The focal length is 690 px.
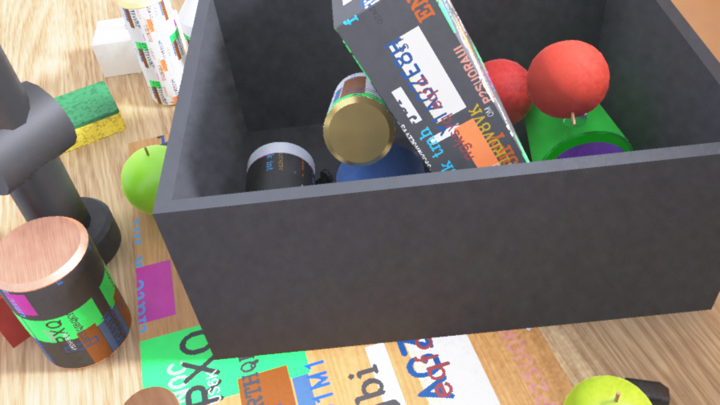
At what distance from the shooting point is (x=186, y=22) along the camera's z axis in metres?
0.746

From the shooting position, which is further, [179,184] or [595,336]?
[595,336]

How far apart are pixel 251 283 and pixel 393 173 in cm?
14.5

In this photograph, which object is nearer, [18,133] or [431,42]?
[431,42]

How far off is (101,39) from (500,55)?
48.0 centimetres

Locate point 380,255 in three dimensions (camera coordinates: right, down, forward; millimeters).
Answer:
(14, 37, 478)

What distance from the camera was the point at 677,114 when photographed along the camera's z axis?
548 millimetres

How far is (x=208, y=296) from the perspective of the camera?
0.497 metres

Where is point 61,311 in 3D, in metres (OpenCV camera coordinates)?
(-0.221, 0.081, 0.509)

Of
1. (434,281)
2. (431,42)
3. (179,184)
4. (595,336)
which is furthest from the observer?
(595,336)

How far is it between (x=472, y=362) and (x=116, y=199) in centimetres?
39.8

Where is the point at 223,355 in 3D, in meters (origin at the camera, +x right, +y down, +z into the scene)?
(-0.109, 0.123, 0.552)

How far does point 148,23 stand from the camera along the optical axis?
732 mm

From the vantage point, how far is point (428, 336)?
55.1 cm

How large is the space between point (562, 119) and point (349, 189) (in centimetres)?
25.7

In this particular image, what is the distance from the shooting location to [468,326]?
54.5 cm

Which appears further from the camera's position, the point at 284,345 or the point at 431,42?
the point at 284,345

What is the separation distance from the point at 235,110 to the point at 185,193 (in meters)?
0.238

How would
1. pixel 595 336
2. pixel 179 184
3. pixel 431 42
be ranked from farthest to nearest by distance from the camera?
pixel 595 336
pixel 179 184
pixel 431 42

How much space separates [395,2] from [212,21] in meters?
0.285

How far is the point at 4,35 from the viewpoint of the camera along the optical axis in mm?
969

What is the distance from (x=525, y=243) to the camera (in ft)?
1.571

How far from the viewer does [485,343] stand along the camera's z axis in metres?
0.545
